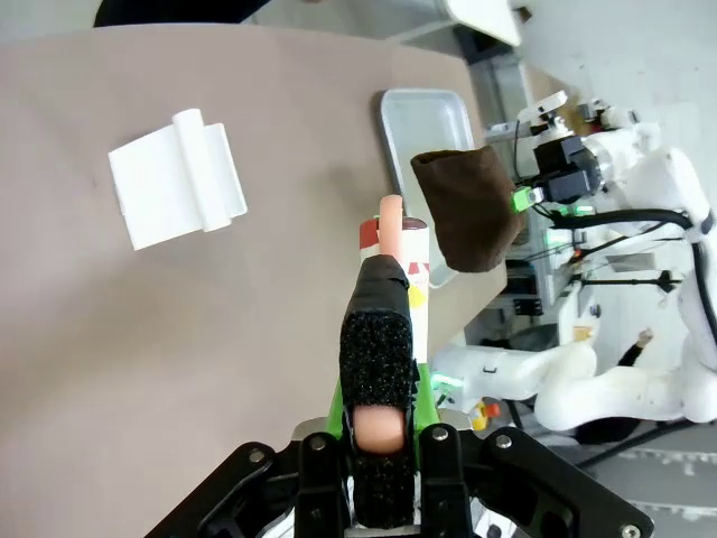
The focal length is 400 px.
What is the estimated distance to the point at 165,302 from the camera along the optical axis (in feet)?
1.254

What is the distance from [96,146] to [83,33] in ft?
0.430

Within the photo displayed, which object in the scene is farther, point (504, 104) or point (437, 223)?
point (504, 104)

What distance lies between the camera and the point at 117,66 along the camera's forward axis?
1.042 feet

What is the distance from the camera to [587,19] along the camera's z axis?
9.363ft

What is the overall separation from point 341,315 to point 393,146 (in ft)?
0.970

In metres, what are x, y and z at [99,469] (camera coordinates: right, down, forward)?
(-0.268, 0.180, 0.317)

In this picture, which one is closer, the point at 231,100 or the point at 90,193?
the point at 90,193

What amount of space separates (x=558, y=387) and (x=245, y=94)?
2.794 feet

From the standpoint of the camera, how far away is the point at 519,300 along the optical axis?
2.219 m

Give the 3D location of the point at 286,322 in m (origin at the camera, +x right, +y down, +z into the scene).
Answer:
(-0.102, 0.041, 0.505)

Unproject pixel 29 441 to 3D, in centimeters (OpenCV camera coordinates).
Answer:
(-31.4, 14.1, 26.4)

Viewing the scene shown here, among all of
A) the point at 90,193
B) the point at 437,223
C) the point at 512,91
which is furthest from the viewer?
the point at 512,91

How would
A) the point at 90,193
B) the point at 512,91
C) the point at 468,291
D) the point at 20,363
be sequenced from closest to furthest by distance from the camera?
1. the point at 20,363
2. the point at 90,193
3. the point at 468,291
4. the point at 512,91

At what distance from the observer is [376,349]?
0.108 meters

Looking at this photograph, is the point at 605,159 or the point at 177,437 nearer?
the point at 177,437

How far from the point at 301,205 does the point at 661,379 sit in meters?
0.816

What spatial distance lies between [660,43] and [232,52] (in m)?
4.007

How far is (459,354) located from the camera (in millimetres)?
1023

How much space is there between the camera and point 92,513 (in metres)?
0.304

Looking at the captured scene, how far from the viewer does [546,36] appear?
3.214m

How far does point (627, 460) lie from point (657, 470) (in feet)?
1.236

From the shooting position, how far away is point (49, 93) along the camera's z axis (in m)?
0.267
